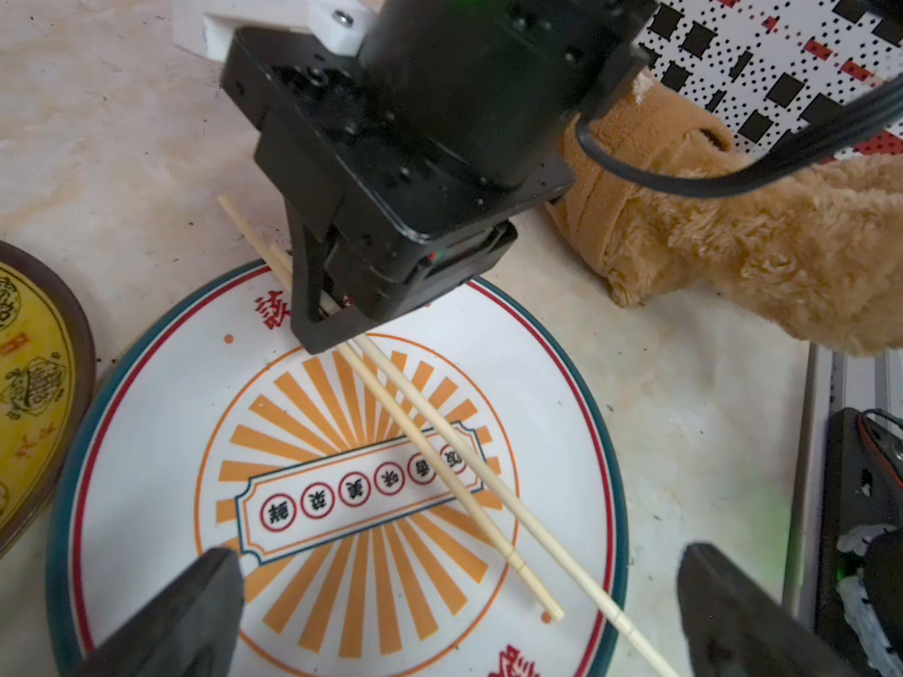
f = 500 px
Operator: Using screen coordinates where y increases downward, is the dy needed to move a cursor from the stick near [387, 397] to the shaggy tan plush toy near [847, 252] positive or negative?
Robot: negative
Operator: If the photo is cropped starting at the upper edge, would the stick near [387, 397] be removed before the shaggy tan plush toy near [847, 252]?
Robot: no
